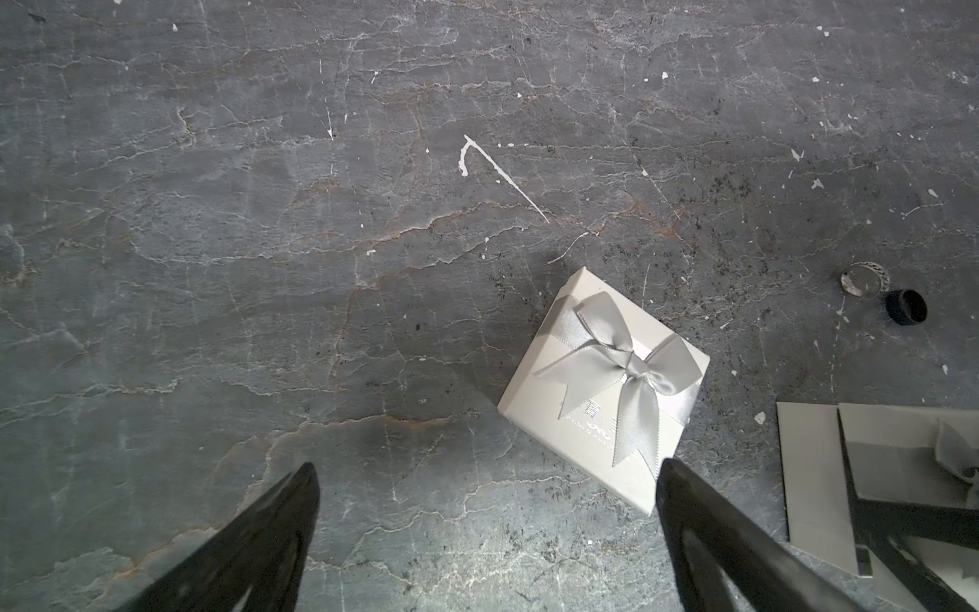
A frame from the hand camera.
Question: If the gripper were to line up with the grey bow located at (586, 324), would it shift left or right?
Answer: right

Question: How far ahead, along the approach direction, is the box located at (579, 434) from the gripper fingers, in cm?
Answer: 4.3

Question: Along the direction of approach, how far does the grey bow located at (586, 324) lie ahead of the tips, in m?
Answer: 0.070

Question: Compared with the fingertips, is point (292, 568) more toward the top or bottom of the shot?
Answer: bottom

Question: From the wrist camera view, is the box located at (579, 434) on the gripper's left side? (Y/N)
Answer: N

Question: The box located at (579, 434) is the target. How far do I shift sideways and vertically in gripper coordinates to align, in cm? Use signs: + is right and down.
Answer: (3.9, 2.9)

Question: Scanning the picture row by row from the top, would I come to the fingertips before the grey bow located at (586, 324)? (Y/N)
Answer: N

